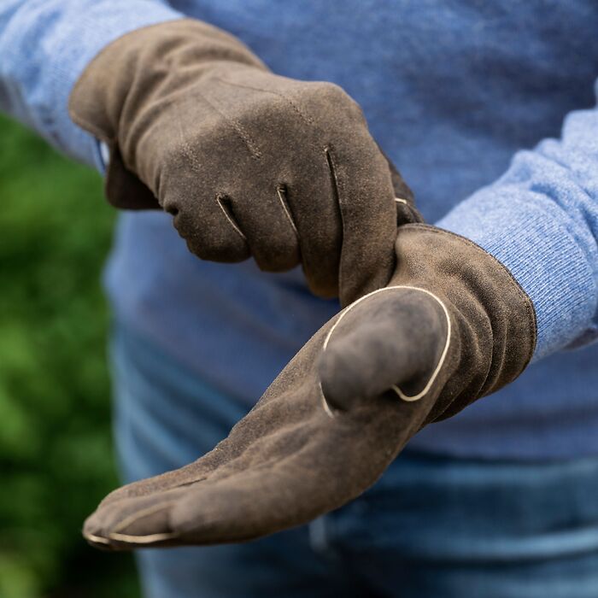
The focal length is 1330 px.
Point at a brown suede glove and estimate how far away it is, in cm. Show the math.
Location: (343, 402)
Edges: (101, 546), (511, 279)
Size in pixels = √((511 − 101)² + (546 − 279)²) = 489 px
Real size ≈ 20.9 cm
Distance from the camera = focal length × real size / size in pixels = 1330 × 20.9 / 489 = 56.8 cm
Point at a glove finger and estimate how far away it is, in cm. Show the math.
Location: (363, 214)
Edges: (360, 134), (366, 291)
Size in pixels = √((366 − 360)² + (291 − 134)²) = 157 px
Real size ≈ 7.7 cm
Distance from the camera = focal length × real size / size in pixels = 1330 × 7.7 / 157 = 65.2 cm
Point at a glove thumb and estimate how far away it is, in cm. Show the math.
Location: (382, 347)
Edges: (324, 393), (438, 302)
Size in pixels = √((438 − 324)² + (393 − 302)²) = 146 px
Real size ≈ 6.1 cm
Distance from the camera = focal length × real size / size in pixels = 1330 × 6.1 / 146 = 55.6 cm
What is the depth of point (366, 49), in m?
0.768
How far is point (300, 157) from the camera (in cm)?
65.1
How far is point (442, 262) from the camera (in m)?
0.620
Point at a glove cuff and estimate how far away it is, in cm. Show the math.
Location: (471, 314)
Edges: (435, 227), (496, 389)
Size in pixels = √((496 − 435)² + (389 − 227)²) = 173 px
Real size ≈ 8.0 cm
Distance from the camera = focal length × real size / size in pixels = 1330 × 8.0 / 173 = 61.5 cm
